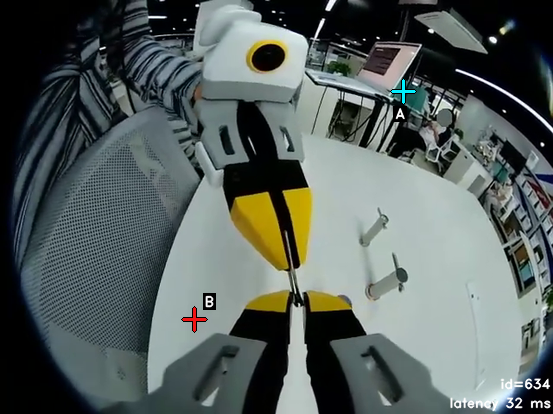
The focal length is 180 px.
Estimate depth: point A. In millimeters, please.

1099

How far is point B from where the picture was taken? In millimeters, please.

158

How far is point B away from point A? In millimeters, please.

1874

